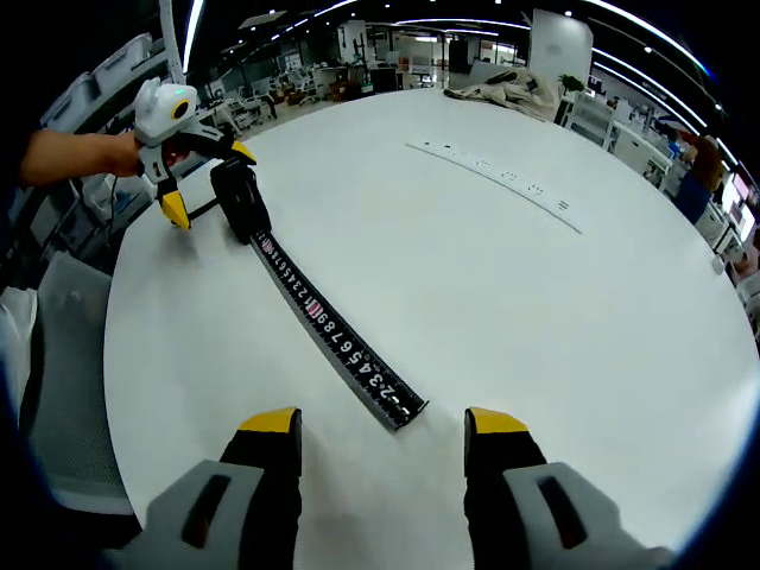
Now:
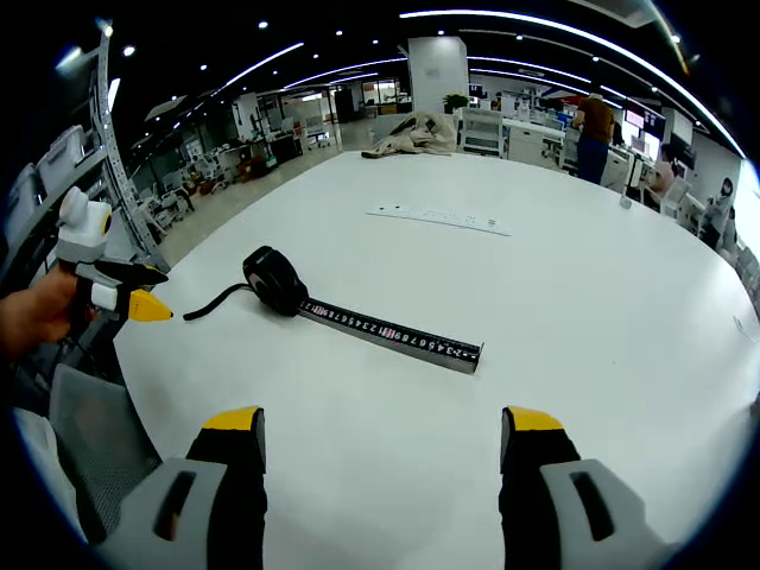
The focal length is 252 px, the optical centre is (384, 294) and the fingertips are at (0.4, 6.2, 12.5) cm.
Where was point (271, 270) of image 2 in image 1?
[232, 181]
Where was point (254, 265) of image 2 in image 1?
[216, 175]
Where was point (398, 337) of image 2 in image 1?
[321, 321]
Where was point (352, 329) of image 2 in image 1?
[281, 283]
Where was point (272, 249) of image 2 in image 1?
[241, 159]
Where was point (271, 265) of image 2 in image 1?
[233, 175]
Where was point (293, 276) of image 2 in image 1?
[251, 192]
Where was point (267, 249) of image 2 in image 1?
[238, 159]
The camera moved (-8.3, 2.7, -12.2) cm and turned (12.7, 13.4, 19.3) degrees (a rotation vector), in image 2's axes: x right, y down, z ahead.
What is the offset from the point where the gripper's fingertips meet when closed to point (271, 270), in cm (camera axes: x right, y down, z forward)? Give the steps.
Same point in image 1: (232, 181)
Lens distortion: too large to triangulate
Depth by eye ≈ 28.9 cm
Right of the camera ≈ -14.0 cm
Down from the camera ≈ -3.0 cm
Offset = (right, down, depth) - fingertips = (-14.0, -3.0, 28.9) - (0.4, 6.2, 12.5) = (-14.4, -9.2, 16.4) cm
Would closing now pinch that exact spot? no
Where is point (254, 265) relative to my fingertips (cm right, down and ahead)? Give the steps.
Same point in image 1: (216, 175)
Lens distortion: too large to triangulate
Depth by eye ≈ 28.8 cm
Right of the camera ≈ -16.5 cm
Down from the camera ≈ -3.6 cm
Offset = (right, down, depth) - fingertips = (-16.5, -3.6, 28.8) - (0.4, 6.2, 12.5) = (-16.9, -9.8, 16.3) cm
Would closing now pinch that exact spot? no
